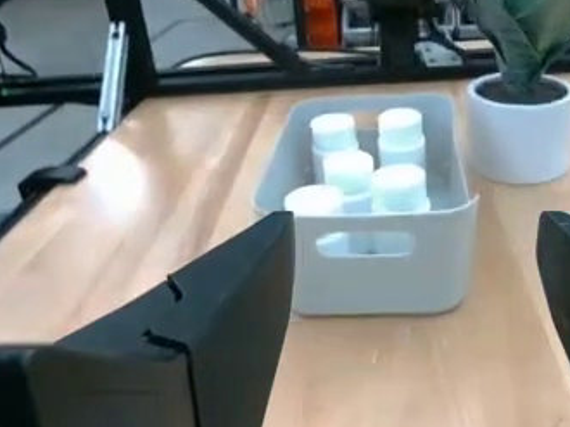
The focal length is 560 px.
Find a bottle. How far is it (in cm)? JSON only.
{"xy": [401, 142], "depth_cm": 42.3}
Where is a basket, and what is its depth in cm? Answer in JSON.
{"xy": [413, 282], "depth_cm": 33.5}
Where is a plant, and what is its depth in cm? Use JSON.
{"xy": [532, 21], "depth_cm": 44.4}
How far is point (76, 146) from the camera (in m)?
0.653
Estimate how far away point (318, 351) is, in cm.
32.4
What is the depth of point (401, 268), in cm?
33.1
